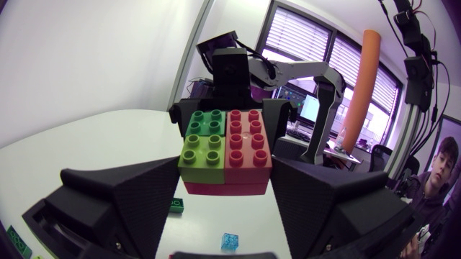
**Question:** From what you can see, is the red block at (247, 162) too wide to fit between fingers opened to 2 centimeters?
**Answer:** Yep

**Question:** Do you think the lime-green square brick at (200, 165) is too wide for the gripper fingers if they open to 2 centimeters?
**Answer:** Yep

